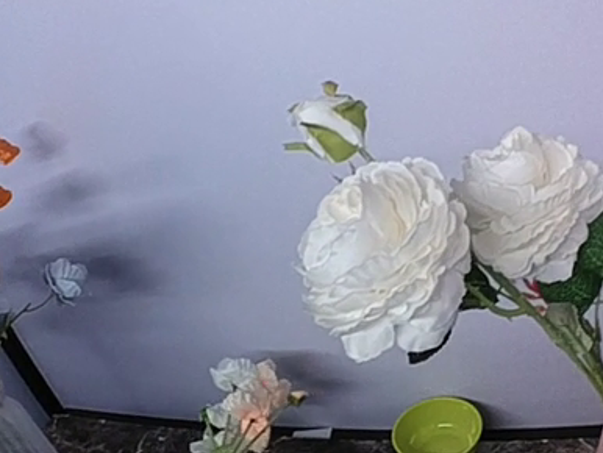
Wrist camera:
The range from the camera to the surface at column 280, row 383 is 58.2 cm.
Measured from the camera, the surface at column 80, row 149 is 66.6 cm away.
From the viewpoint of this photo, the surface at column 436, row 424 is 64.4 cm away.
